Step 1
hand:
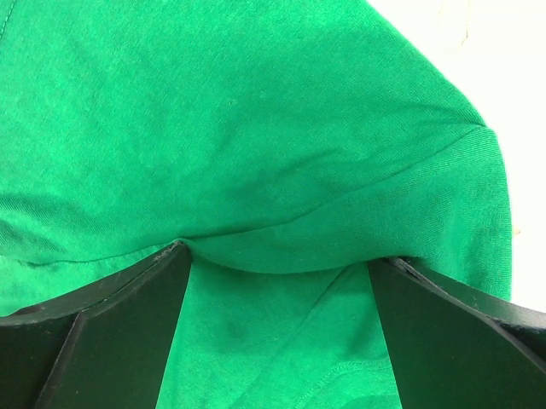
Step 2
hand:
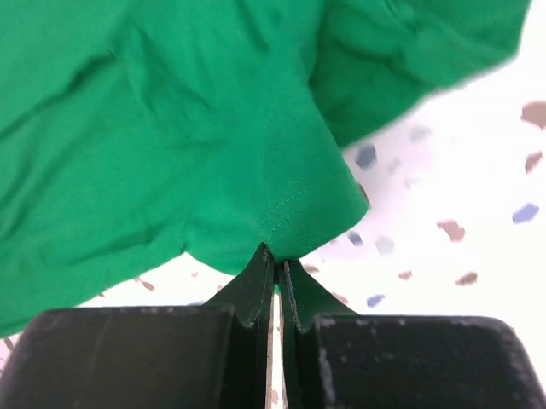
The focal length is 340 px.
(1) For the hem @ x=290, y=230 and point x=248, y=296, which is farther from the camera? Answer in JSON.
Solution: {"estimate": "hem @ x=290, y=230"}
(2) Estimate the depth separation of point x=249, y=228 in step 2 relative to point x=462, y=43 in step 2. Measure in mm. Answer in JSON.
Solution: {"estimate_mm": 58}
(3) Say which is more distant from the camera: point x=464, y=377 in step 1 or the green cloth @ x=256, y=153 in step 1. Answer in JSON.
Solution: {"estimate": "green cloth @ x=256, y=153 in step 1"}
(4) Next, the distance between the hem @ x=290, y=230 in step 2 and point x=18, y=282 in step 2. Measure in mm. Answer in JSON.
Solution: {"estimate_mm": 330}
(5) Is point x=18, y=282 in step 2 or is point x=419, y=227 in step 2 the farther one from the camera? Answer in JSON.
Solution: {"estimate": "point x=18, y=282 in step 2"}
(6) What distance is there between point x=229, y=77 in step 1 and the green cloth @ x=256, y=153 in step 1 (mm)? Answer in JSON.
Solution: {"estimate_mm": 28}
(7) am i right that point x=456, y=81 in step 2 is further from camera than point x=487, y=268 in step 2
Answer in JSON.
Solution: {"estimate": false}
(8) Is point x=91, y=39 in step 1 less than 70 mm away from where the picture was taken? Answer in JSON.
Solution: {"estimate": false}
